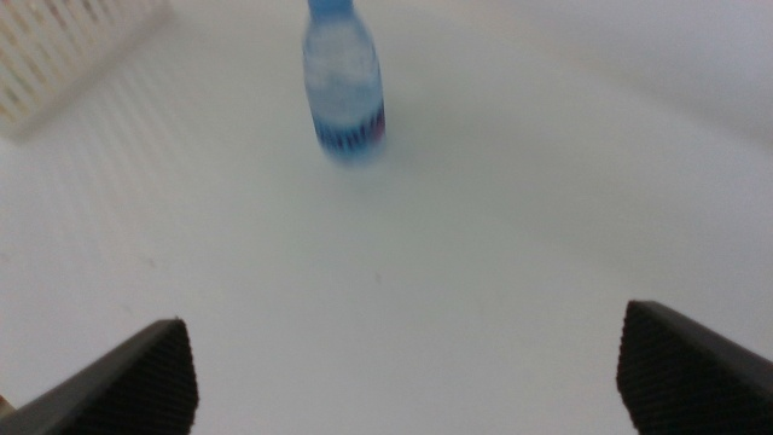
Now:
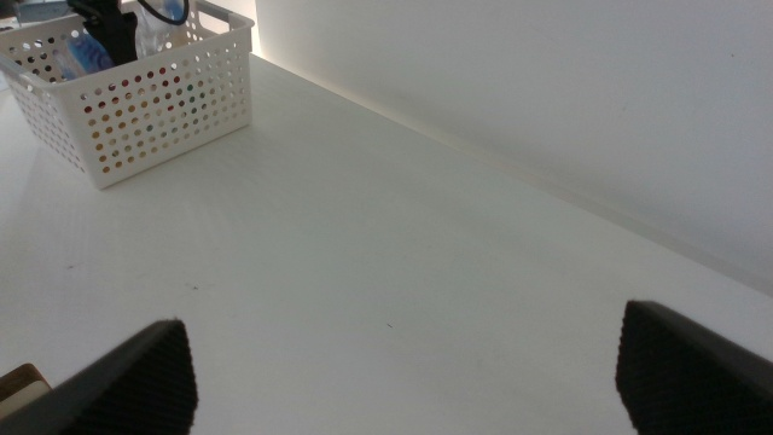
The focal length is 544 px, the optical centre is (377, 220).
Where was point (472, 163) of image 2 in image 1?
[449, 38]
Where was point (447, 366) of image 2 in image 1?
[446, 317]
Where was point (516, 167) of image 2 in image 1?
[500, 32]
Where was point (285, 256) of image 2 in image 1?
[246, 207]
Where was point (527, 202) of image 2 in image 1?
[517, 82]
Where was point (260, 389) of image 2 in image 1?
[245, 381]
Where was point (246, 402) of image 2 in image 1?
[233, 399]
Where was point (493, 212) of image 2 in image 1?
[479, 103]
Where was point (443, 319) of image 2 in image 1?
[436, 258]
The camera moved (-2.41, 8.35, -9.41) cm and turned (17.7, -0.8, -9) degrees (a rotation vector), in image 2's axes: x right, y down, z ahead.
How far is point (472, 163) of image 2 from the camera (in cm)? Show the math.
Same point in image 1: (449, 38)
Lens distortion: small
With the camera's turn undone = (449, 38) rotated by (-17.7, 0.8, 9) degrees = (467, 225)
Disparity in y = 225 - 163 = 62 px
Pixels from centre = 225 - 220 = 5 px
Depth = (focal length * move down - pixels from centre * move ahead) / disparity = (544 * 8.35 - 5 * (-9.41)) / 62 = (4542.4 - (-47.05)) / 62 = 4589.45 / 62 = 74.0 cm
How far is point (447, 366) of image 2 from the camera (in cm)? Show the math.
Same point in image 1: (446, 317)
Lens distortion: small
With the camera's turn undone = (446, 317) rotated by (-17.7, 0.8, 9) degrees = (430, 519)
Disparity in y = 519 - 366 = 153 px
Pixels from centre = 519 - 220 = 299 px
Depth = (focal length * move down - pixels from centre * move ahead) / disparity = (544 * 8.35 - 299 * (-9.41)) / 153 = (4542.4 - (-2813.59)) / 153 = 7355.99 / 153 = 48.1 cm
